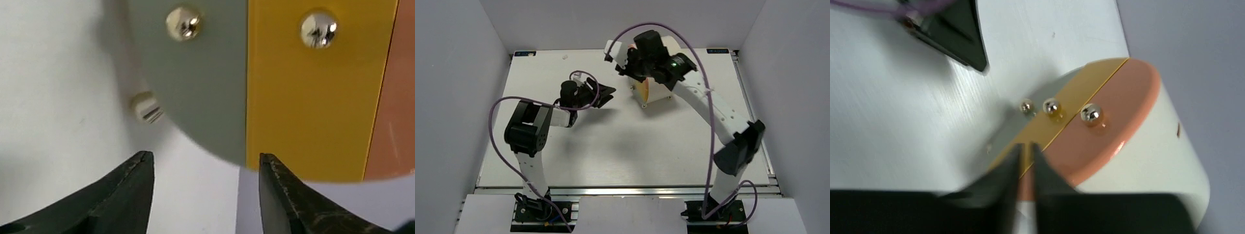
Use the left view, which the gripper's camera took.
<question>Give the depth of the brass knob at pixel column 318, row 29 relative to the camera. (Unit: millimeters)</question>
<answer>about 194 mm</answer>
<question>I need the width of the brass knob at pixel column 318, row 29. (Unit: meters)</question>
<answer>about 0.017 m</answer>
